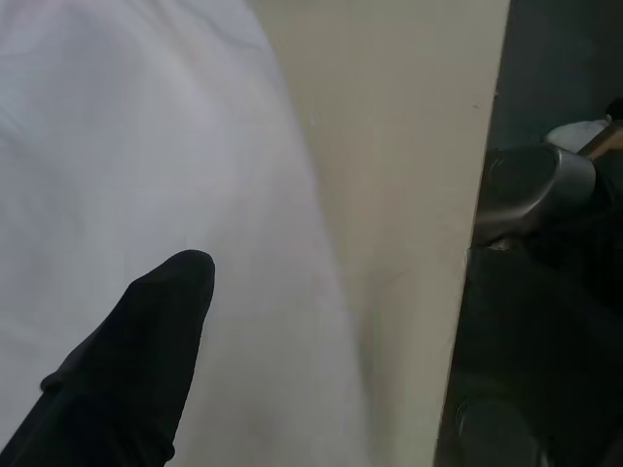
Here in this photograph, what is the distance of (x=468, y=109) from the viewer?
23.2 centimetres

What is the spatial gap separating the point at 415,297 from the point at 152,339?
131 mm

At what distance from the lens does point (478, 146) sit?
21.9cm

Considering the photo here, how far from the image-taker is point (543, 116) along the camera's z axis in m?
0.912

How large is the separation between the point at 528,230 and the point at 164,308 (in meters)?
0.411

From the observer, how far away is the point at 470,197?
202mm

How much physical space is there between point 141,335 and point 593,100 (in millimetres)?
1177

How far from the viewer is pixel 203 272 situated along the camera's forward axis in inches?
3.62

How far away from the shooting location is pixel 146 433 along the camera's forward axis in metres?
0.063

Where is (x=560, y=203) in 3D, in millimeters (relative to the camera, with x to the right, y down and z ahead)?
(249, -31, 377)

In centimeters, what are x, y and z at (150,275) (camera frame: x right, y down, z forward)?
(-3.3, 0.9, 7.9)

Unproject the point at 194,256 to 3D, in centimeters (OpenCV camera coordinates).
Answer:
(-2.9, 0.5, 9.4)

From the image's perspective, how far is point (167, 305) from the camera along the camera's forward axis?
2.85 inches

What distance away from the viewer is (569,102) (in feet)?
3.025

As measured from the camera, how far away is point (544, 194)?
1.225 feet
